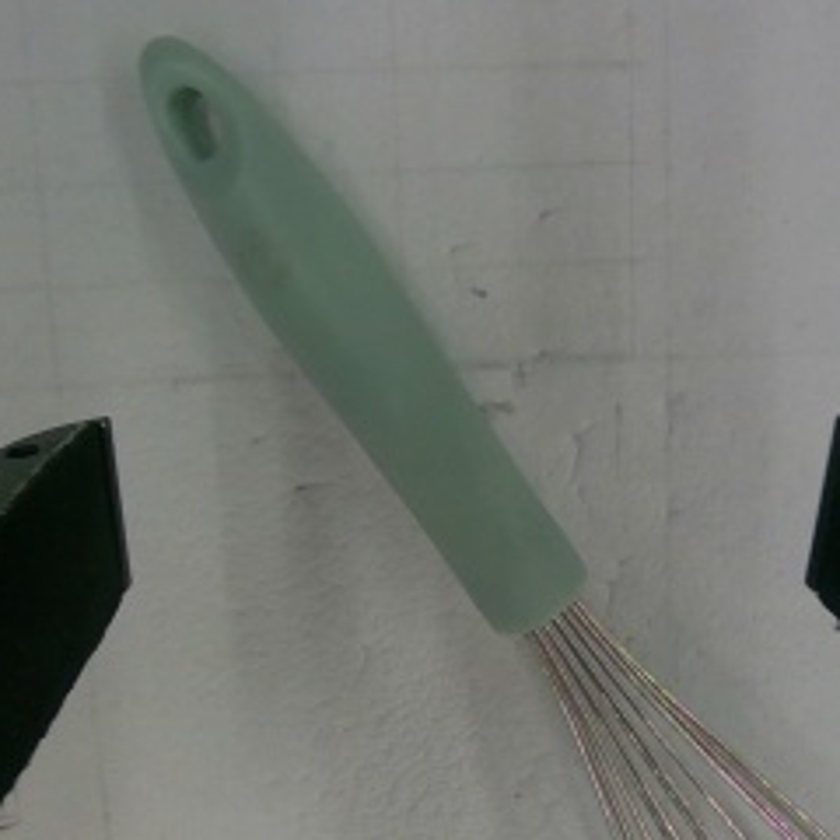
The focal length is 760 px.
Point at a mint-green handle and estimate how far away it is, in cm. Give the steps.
Pixel: (288, 236)
Endpoints: (152, 47), (555, 611)
Size in pixels = sqrt((555 - 152)^2 + (611 - 47)^2) = 693 px
Physical size: about 12.7 cm
Distance = focal length * physical size / size in pixels = 760 * 12.7 / 693 = 13.9 cm
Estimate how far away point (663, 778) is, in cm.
16.9
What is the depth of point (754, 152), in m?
0.153
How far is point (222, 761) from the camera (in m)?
0.164
